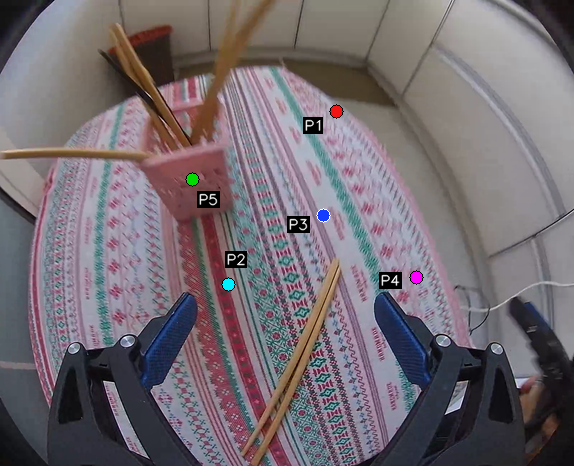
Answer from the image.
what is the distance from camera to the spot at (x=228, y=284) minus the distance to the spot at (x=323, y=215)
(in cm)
-4.2 cm

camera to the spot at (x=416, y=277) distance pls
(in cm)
23.2 cm

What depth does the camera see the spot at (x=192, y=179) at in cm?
16.1 cm

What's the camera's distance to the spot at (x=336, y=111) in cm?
33.1 cm

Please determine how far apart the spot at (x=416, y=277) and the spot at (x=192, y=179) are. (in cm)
26.1 cm

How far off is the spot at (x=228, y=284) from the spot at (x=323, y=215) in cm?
12.7 cm

